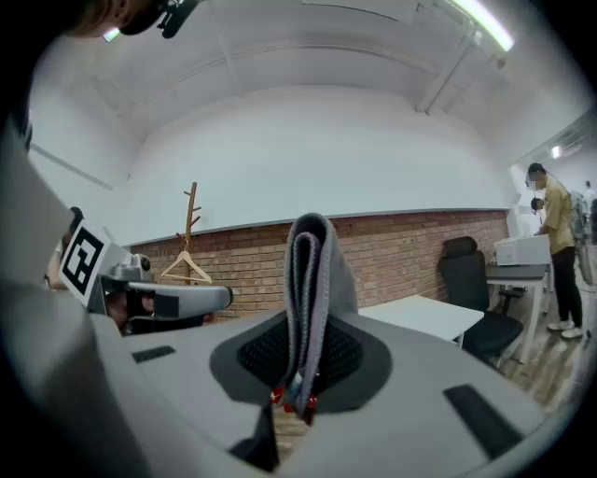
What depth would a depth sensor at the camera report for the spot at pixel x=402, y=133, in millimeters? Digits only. 1073
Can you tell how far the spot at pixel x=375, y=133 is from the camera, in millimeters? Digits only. 1065
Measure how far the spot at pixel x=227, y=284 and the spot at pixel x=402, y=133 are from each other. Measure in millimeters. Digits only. 2178
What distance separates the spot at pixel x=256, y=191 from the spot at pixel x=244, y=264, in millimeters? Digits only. 556
